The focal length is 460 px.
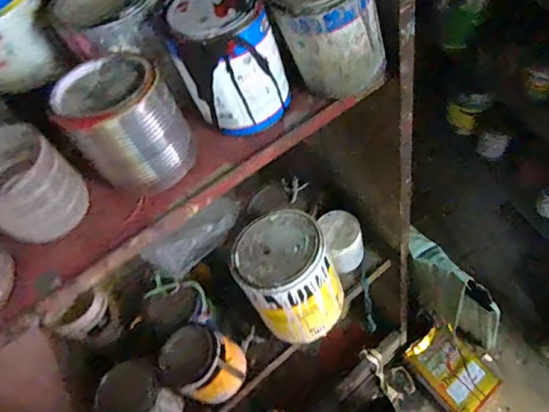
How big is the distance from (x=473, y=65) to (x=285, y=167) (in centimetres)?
65.9

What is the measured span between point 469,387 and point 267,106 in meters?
1.152

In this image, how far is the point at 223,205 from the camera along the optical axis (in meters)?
0.972

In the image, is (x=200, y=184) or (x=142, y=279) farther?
(x=142, y=279)

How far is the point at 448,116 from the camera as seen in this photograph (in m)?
1.409

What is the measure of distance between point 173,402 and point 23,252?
1.608 ft

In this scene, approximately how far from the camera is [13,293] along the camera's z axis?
1.584 ft

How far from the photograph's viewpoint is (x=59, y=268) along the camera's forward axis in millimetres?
512

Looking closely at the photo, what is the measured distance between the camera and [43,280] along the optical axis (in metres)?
0.504

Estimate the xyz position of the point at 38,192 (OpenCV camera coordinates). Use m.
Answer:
(-0.204, -0.015, 0.447)

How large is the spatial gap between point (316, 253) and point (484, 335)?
874mm

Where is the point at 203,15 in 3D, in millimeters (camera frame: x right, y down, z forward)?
(-66, -182, 434)

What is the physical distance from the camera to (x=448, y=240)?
1.589 metres

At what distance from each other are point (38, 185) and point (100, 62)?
0.130 metres

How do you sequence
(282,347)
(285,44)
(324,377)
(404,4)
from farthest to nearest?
(324,377)
(282,347)
(285,44)
(404,4)

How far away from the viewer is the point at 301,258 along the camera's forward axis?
78.6 centimetres

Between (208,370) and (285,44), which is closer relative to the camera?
(285,44)

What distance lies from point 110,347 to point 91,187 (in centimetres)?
50.6

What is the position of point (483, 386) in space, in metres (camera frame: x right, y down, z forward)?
(0.596, 0.509, 1.272)

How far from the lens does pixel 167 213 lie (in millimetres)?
487

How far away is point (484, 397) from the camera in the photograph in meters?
1.260

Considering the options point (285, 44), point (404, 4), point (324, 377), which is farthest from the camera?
point (324, 377)

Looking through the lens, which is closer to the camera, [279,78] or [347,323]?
[279,78]
